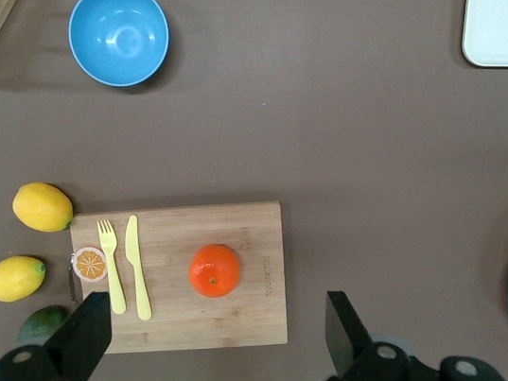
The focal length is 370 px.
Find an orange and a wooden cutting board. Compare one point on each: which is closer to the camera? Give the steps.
Orange: pixel (215, 264), depth ≈ 52.1 cm
Wooden cutting board: pixel (249, 316), depth ≈ 58.7 cm
Compare the depths: 52.1 < 58.7
Closer to the camera: orange
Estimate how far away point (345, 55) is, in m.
0.54
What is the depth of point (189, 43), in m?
0.54
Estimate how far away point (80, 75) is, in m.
0.55
